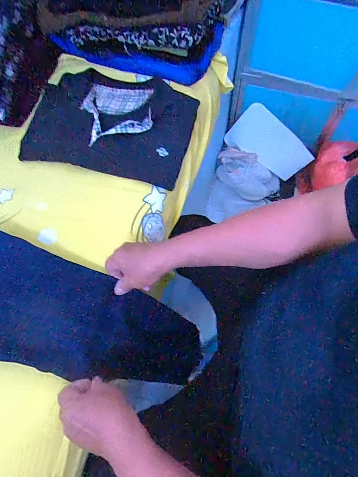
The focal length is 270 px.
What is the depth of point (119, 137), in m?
0.57
